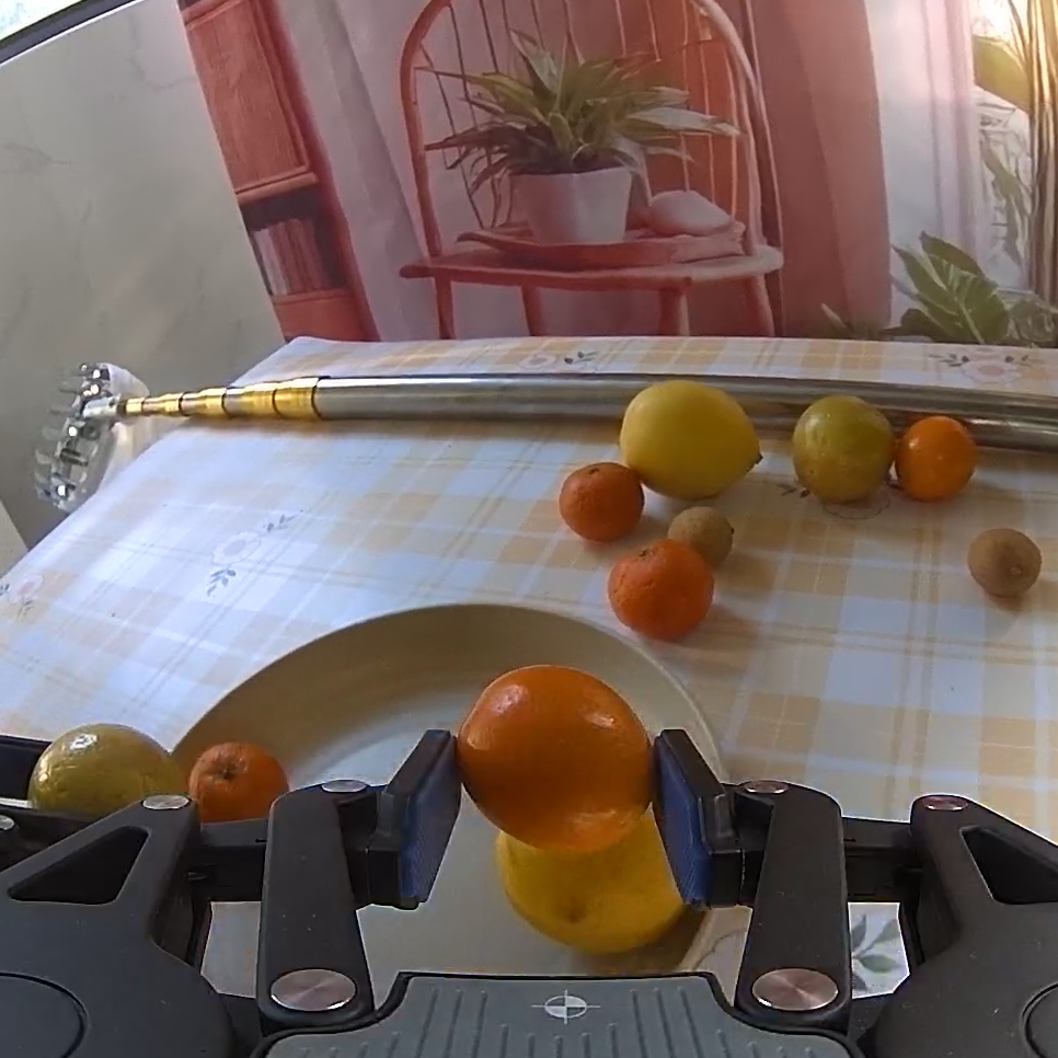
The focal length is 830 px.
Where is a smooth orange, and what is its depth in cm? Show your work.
Location: (553, 754)
Opposite edges: (504, 832), (611, 689)
Size in the image = sqrt((611 - 504)**2 + (832 - 689)**2) = 179 px
Physical size ~ 3.1 cm
Depth = focal length * physical size / size in the image = 830 * 3.1 / 179 = 14.4 cm
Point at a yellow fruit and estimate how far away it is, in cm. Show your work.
Location: (688, 438)
Opposite edges: (640, 392), (732, 484)
Size in the image = sqrt((732 - 640)**2 + (484 - 392)**2) = 130 px
Physical size ~ 5.9 cm
Depth = focal length * physical size / size in the image = 830 * 5.9 / 130 = 37.7 cm
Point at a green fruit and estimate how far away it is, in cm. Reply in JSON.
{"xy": [98, 769], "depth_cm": 19.2}
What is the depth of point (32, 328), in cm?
122.1
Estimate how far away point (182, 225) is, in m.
1.248
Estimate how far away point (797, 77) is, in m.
0.649
